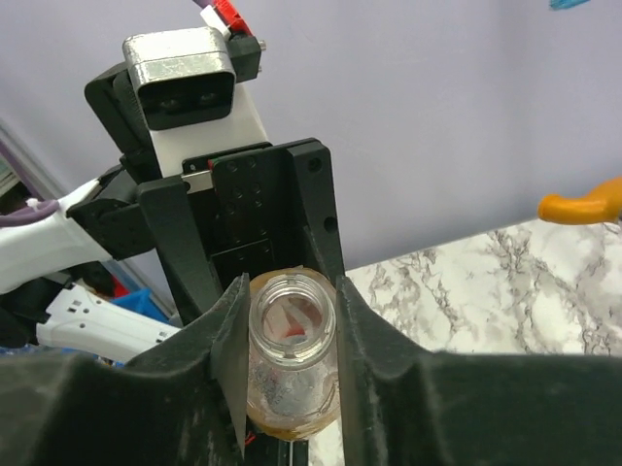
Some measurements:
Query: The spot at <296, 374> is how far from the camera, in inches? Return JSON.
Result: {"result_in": 5.4}
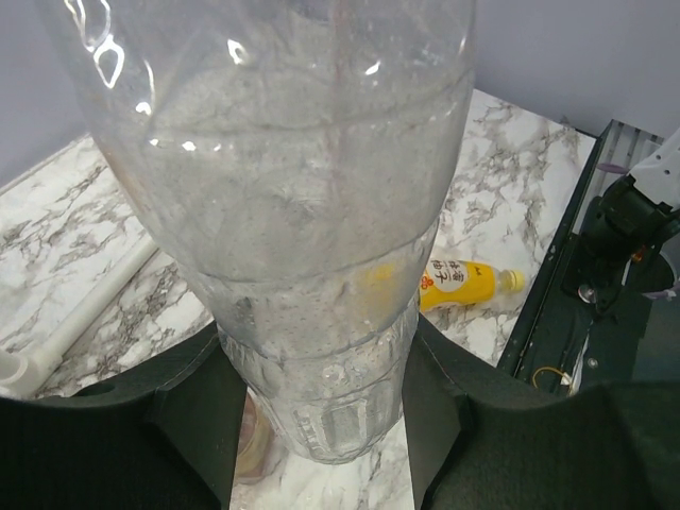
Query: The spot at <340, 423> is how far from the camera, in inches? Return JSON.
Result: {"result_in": 5.4}
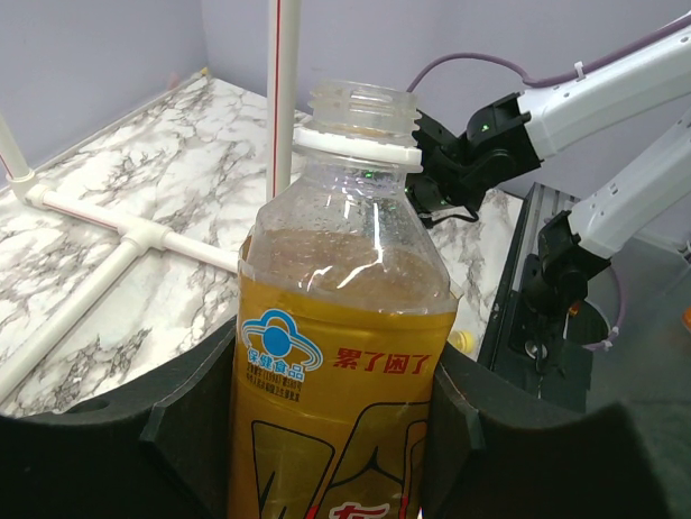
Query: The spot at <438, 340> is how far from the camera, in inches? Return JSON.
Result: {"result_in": 3.9}
